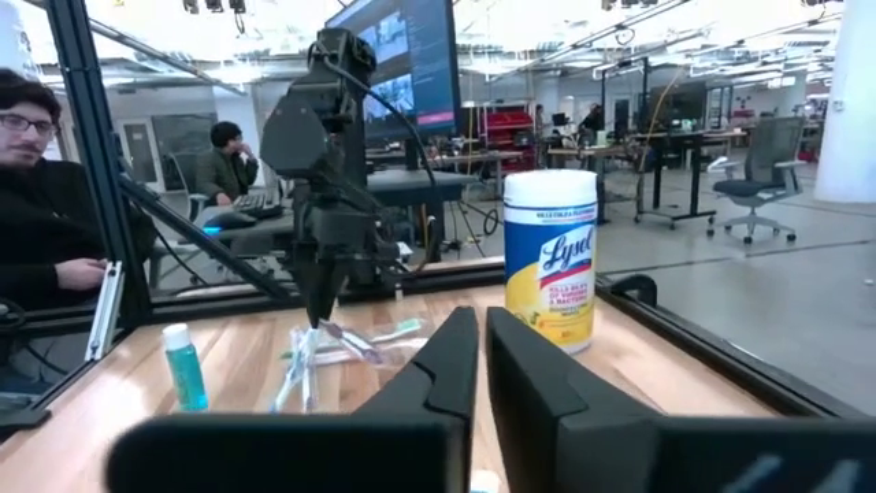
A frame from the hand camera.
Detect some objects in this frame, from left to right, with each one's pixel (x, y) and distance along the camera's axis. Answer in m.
small teal bottle: [184, 363]; 0.452 m
black keyboard: [256, 206]; 1.240 m
large monitor: [412, 41]; 1.130 m
black standing desk: [591, 158]; 5.558 m
black standing desk: [660, 143]; 5.045 m
large monitor: [682, 102]; 4.790 m
gray office chair: [771, 162]; 4.274 m

